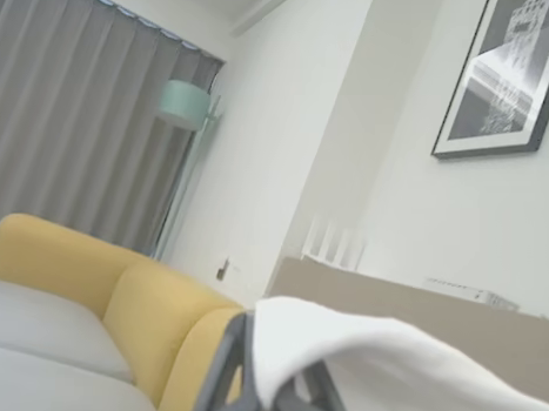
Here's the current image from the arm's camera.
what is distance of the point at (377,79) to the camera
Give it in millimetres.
About 2255 mm from the camera.
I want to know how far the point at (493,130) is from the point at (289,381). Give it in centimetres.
approx 177.9 cm
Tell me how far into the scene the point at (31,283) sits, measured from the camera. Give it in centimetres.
I'd say 276.5 cm.
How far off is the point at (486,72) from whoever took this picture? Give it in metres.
It's 1.882 m away.
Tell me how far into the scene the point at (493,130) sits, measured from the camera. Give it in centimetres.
Somewhere near 172.6 cm.
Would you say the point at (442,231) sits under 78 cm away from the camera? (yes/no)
No
